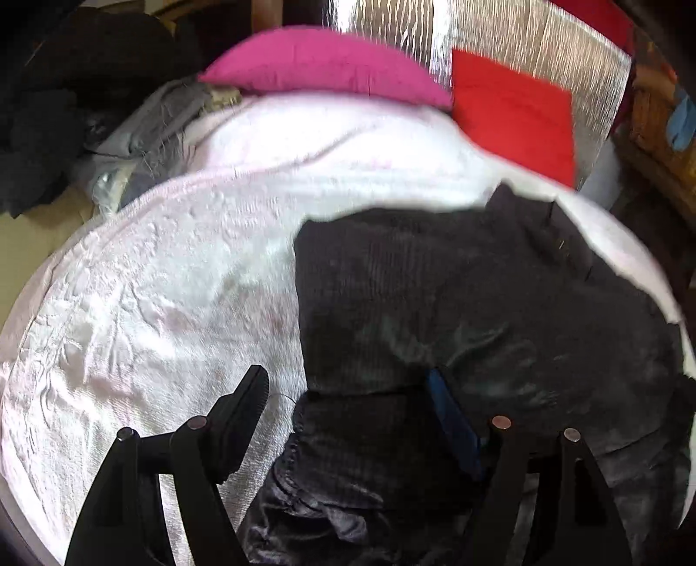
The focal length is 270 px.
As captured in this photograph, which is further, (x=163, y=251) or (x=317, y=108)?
(x=317, y=108)

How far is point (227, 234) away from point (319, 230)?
10.2 centimetres

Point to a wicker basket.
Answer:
(661, 122)

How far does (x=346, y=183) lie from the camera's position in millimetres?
305

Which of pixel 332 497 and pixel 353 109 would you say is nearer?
pixel 332 497

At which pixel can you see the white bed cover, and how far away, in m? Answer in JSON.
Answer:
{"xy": [152, 304], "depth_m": 0.173}

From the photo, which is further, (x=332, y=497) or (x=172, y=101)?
(x=172, y=101)

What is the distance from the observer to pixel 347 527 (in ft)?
0.257

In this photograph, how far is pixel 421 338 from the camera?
0.135 meters

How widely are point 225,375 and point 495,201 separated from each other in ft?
1.030

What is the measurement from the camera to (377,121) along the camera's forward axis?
33.7 centimetres

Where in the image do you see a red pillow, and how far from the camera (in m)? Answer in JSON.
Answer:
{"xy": [513, 113], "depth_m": 0.460}

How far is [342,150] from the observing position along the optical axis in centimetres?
34.4

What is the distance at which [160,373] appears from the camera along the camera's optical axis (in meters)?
0.141

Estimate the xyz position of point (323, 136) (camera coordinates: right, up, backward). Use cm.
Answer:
(-3.3, 23.7, -33.9)

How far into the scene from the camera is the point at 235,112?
13.10 inches

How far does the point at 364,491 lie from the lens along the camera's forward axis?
0.083m

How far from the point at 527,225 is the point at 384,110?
276 mm

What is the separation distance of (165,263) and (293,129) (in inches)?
10.74

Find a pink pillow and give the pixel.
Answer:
(322, 65)

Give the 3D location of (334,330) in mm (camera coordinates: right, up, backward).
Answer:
(-6, -17, -141)

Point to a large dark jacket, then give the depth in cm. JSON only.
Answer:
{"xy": [478, 296], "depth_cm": 15.3}
